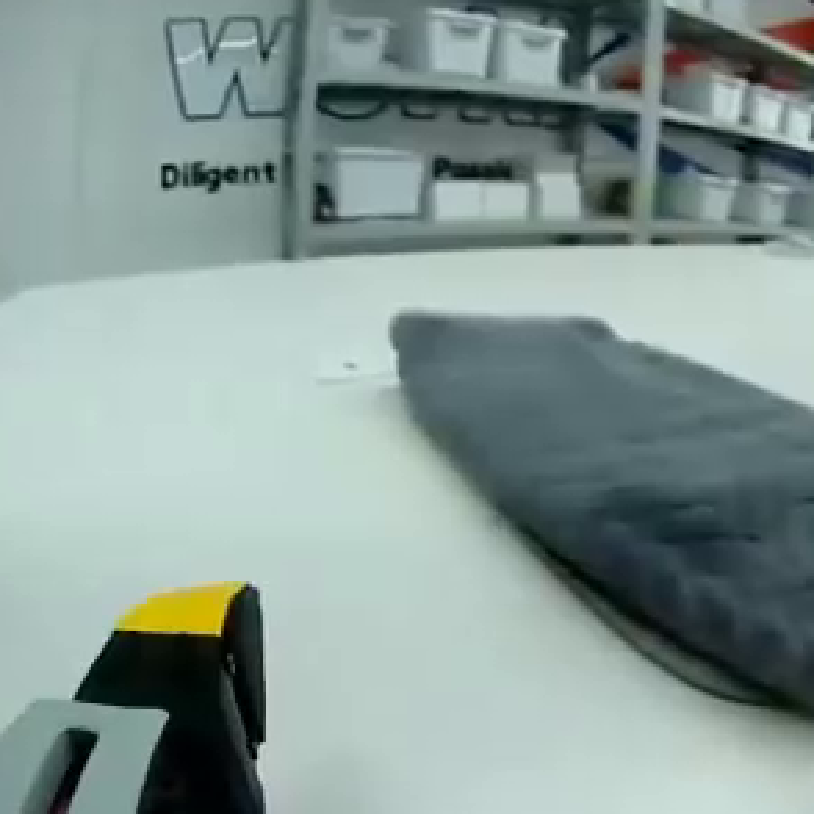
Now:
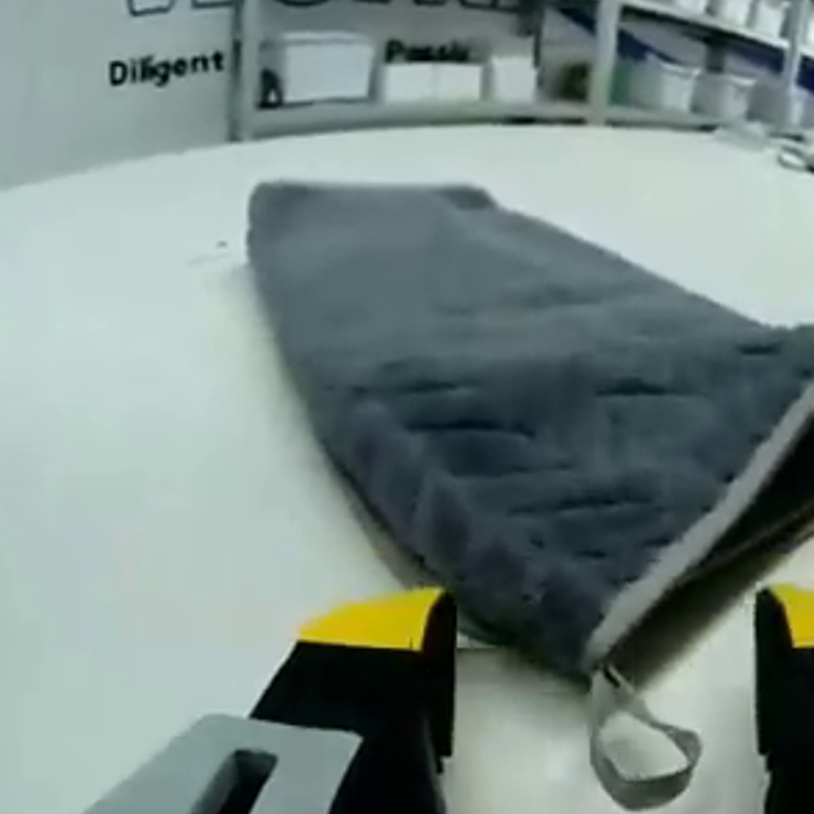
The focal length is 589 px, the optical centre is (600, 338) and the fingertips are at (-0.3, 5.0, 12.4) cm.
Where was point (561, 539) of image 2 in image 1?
[806, 613]
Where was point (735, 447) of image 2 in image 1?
out of view
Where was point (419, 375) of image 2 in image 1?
[649, 498]
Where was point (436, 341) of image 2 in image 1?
[637, 467]
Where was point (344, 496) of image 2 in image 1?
[574, 599]
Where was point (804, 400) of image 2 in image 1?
out of view
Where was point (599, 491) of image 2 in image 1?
out of view
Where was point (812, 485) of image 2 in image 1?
out of view
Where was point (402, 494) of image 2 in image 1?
[666, 593]
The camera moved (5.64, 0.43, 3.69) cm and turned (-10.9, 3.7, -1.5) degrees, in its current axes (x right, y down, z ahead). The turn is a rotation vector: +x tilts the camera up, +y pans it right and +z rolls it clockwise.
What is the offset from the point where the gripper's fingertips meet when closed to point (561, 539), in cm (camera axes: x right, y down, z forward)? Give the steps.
Same point in image 1: (806, 613)
Lens distortion: too large to triangulate
Depth ≈ 13.2 cm
Right of the camera ≈ -0.9 cm
Down from the camera ≈ 4.7 cm
From the fingertips = (right, down, depth) − fingertips = (-0.9, 4.7, 13.2) − (-0.3, 5.0, 12.4) = (-0.6, -0.3, 0.8) cm
Would the fingertips close on that exact spot? maybe
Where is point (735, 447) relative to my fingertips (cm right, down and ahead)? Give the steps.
Same point in image 1: out of view, so can't triangulate
Depth ≈ 16.1 cm
Right of the camera ≈ 3.8 cm
Down from the camera ≈ 3.1 cm
From the fingertips = (right, down, depth) − fingertips = (3.8, 3.1, 16.1) − (-0.3, 5.0, 12.4) = (4.1, -1.9, 3.7) cm
Would the fingertips close on that exact spot? no
